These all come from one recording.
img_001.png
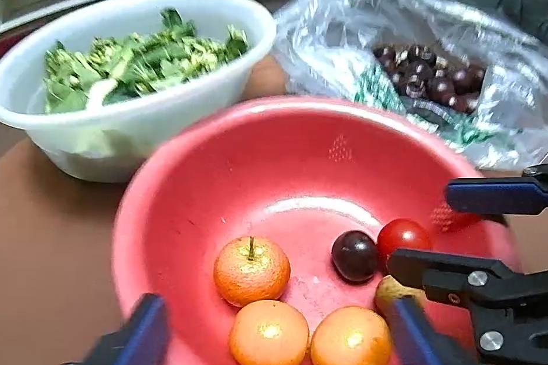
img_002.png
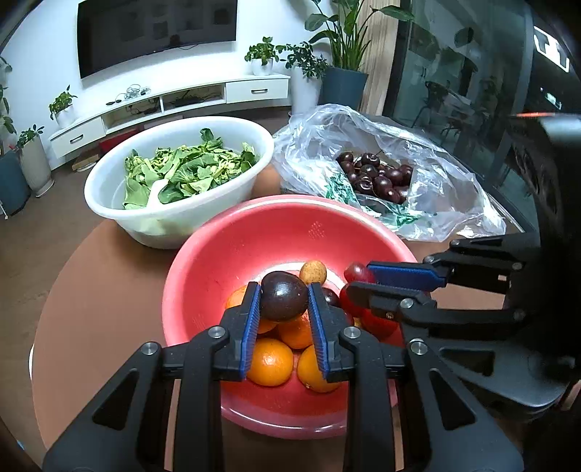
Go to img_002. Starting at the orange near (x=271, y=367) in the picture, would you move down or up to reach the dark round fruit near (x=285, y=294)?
Up
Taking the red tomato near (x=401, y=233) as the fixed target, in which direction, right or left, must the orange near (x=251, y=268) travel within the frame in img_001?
Right
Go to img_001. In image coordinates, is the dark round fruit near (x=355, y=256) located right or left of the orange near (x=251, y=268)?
Right
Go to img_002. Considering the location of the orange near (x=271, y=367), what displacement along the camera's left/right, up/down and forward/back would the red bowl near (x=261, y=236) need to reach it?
Right by 0.013m, down by 0.085m, back by 0.079m
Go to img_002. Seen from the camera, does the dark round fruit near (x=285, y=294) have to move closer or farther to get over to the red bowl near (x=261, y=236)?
Farther
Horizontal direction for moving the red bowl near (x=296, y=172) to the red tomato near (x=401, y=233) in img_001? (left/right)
Right
